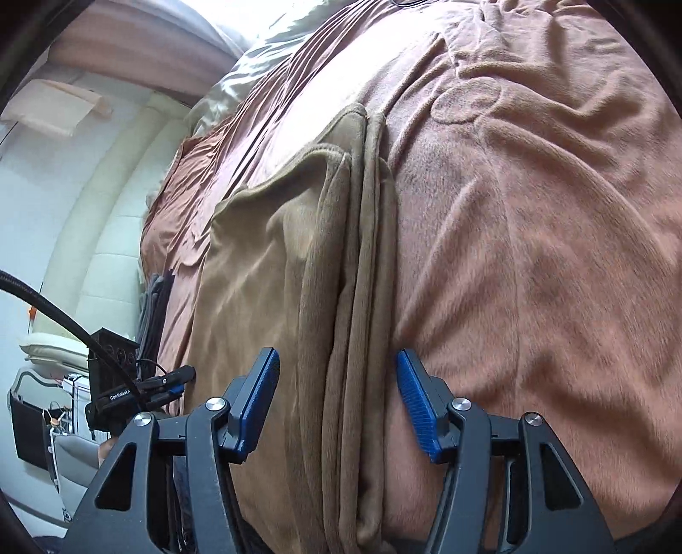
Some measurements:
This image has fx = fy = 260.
- Is the separation between the spot at [377, 503] and the camera under 6 in?
- yes
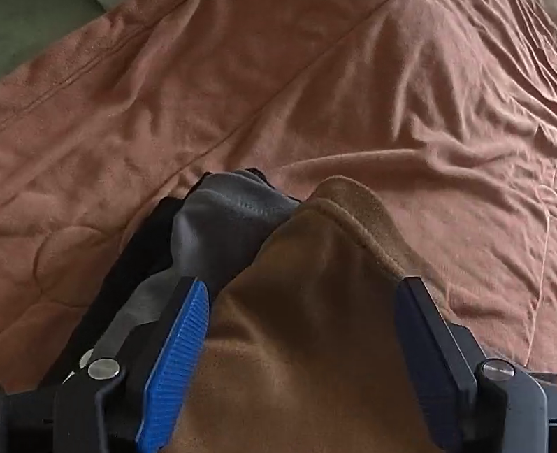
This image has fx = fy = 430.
- Is the separation between the spot at [281, 188] and the camera under 20 in?
- yes
